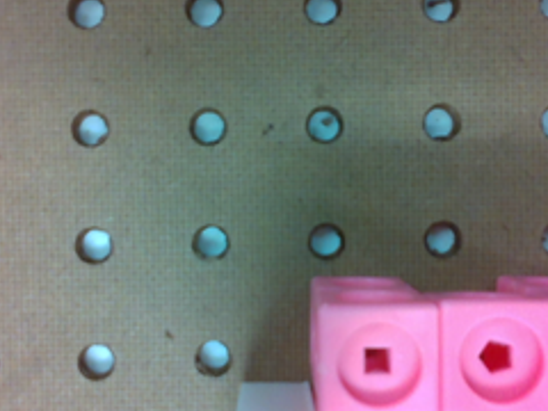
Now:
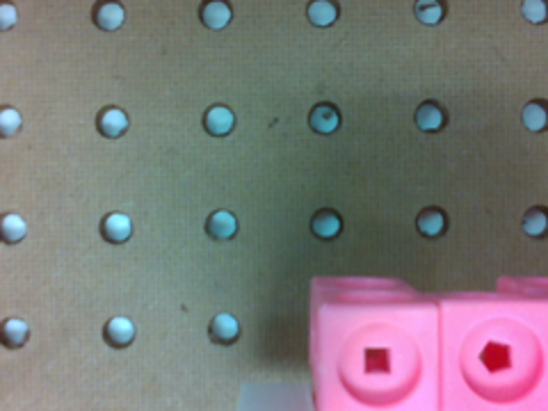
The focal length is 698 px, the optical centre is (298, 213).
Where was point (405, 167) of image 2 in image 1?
[413, 179]
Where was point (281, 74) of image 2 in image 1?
[277, 76]
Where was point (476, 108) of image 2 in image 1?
[490, 113]
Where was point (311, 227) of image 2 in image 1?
[310, 244]
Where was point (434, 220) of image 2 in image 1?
[445, 237]
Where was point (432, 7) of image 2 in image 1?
[442, 3]
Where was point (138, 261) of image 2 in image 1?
[118, 282]
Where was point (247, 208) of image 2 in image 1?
[239, 224]
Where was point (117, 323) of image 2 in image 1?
[95, 351]
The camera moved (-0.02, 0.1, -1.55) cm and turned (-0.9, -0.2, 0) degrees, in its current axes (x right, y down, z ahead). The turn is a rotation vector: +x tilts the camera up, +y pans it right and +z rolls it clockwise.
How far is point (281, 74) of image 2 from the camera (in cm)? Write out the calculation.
Match in image 1: (277, 76)
Lens distortion: small
Without the rotation = (277, 76) rotated by (0.9, 0.2, 0) degrees = (279, 65)
Disparity in y = 65 - 74 = -9 px, too small to triangulate
Depth by eye: about 16.6 cm
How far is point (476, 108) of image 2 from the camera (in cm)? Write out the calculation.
Match in image 1: (490, 113)
Lens distortion: small
Without the rotation = (490, 113) rotated by (0.9, 0.2, 0) degrees = (493, 102)
Disparity in x = 493 - 476 = 17 px
Pixels from centre = 493 - 298 = 195 px
Depth = (focal length * move right - pixels from centre * move ahead) / disparity = (698 * (-0.02) - 195 * (-1.55)) / 17 = (-13.96 - (-302.25)) / 17 = 288.29 / 17 = 17.0 cm
